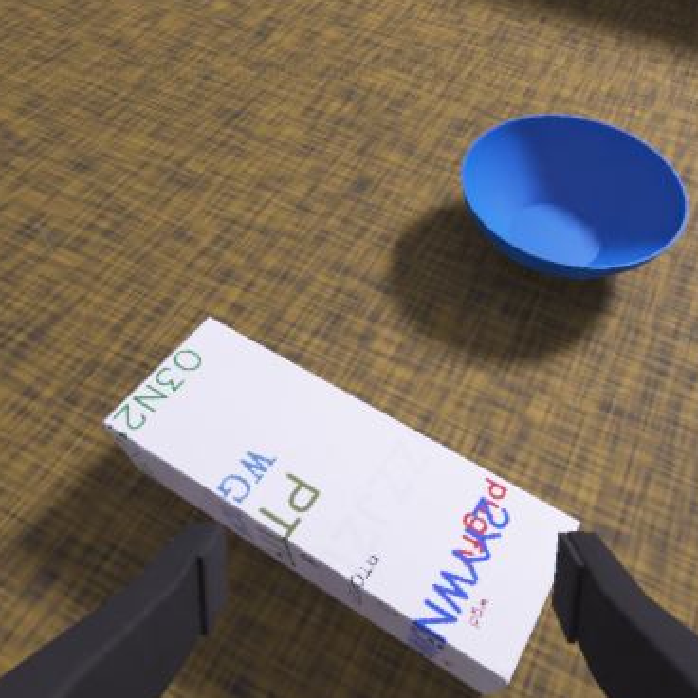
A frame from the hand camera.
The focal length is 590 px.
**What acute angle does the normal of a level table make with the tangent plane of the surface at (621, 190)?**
45°

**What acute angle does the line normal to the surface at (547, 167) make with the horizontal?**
46°

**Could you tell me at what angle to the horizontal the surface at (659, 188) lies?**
59°

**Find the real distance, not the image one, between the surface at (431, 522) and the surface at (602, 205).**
23 cm

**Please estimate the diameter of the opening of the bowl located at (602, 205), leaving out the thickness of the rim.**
11 cm

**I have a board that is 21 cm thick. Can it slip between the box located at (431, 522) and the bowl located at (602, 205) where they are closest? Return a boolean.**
false

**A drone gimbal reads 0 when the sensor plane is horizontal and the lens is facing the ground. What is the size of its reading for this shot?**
35°

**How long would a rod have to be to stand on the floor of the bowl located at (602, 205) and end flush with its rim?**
4 cm

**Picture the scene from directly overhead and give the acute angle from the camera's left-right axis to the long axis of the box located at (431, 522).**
34°

